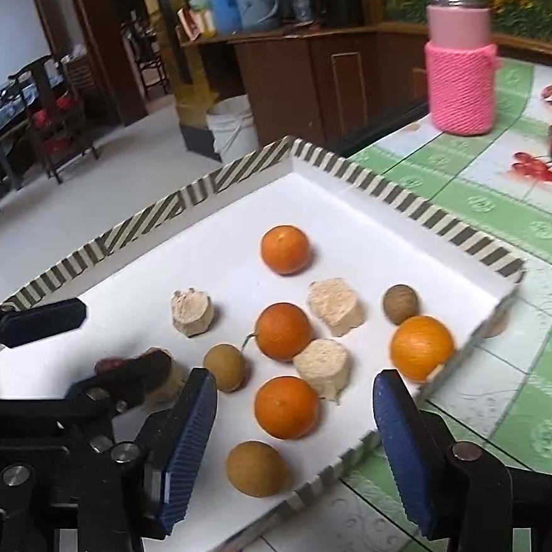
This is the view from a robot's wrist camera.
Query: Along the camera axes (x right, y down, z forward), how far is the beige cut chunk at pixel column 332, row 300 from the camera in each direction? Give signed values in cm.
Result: (2.2, 1.3, 21.3)
